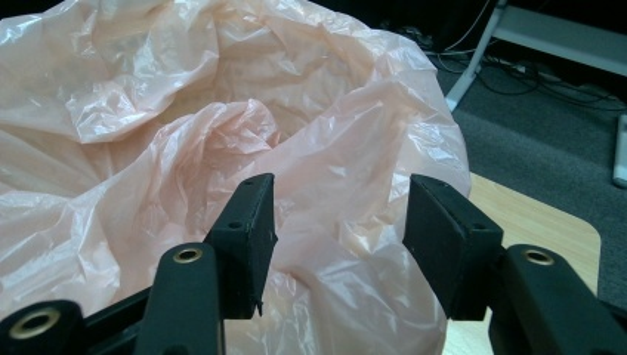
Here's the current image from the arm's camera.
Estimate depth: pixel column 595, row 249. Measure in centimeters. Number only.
40.5
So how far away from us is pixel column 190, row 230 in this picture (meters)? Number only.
0.225
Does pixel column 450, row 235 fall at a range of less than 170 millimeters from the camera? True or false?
true
